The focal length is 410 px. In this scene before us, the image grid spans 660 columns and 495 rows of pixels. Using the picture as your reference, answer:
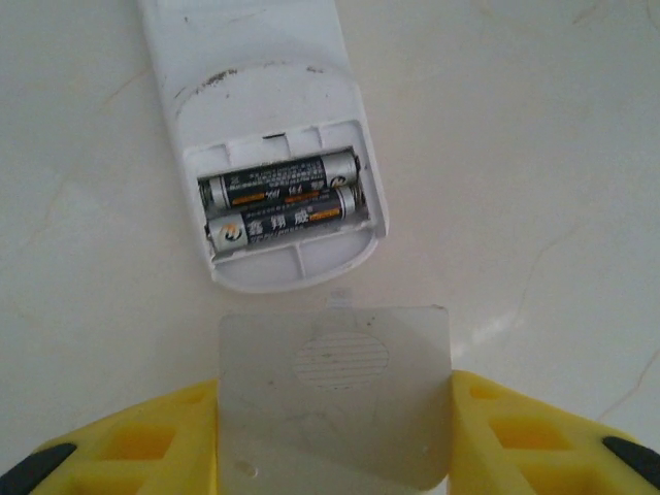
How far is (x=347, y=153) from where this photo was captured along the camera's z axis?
0.379 ft

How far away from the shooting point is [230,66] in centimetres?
11.0

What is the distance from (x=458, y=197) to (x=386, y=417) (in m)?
0.088

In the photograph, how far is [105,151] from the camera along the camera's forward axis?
0.117 m

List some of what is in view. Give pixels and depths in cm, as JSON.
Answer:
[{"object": "white remote control", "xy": [248, 62], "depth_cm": 11.1}, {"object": "thin grey battery cover", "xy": [335, 356], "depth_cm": 7.8}]

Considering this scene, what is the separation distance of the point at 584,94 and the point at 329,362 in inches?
5.79

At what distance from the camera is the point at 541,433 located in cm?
6.9

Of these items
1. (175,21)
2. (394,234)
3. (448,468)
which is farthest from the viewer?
(394,234)

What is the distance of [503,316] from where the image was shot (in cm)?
14.4

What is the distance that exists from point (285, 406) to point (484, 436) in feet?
0.115

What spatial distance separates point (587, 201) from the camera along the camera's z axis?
153 millimetres

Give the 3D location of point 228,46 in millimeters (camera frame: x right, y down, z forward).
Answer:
(-28, -56, 112)

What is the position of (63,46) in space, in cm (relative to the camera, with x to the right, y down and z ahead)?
(-7.7, -5.8, 11.6)

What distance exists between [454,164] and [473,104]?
0.023 metres

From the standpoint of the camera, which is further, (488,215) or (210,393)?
(488,215)

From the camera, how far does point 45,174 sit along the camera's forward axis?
11.4 cm

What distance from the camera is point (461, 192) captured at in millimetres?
142

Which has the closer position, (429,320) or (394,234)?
(429,320)
